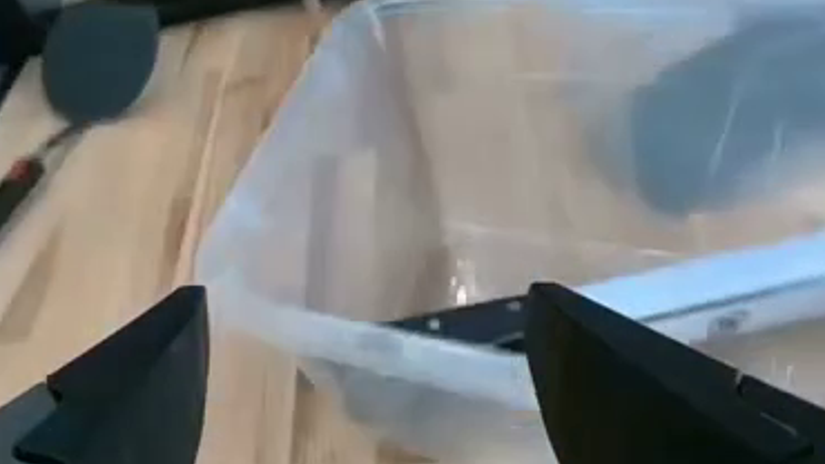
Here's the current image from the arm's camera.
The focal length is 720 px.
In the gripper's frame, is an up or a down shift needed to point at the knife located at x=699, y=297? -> down
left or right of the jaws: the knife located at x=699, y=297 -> right
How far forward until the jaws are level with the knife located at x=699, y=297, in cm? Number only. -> 18.7
